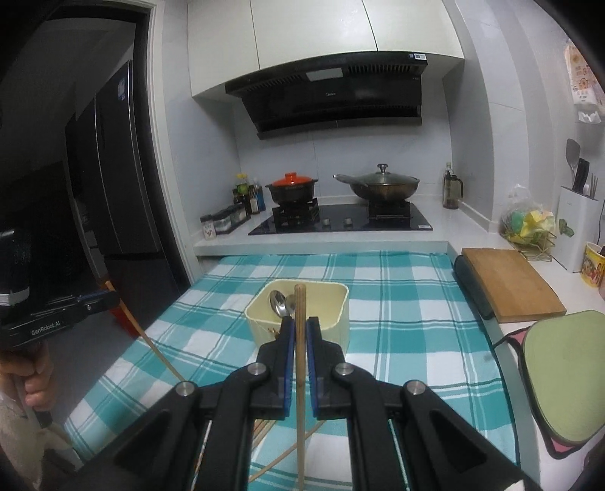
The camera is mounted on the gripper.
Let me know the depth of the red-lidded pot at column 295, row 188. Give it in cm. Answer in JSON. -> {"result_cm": 98.1}
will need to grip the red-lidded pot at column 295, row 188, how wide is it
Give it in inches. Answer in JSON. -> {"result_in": 8.0}
